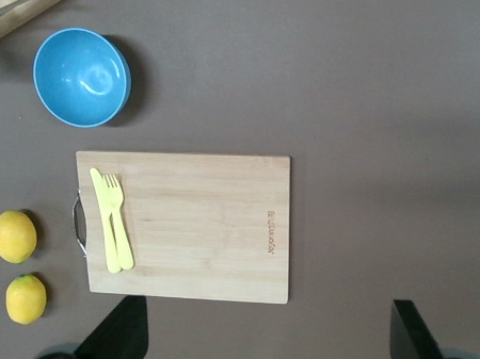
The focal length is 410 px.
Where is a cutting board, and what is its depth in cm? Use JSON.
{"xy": [208, 226], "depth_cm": 64.2}
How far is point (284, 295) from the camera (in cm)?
66.0
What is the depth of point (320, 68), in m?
0.593
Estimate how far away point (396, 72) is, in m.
0.587
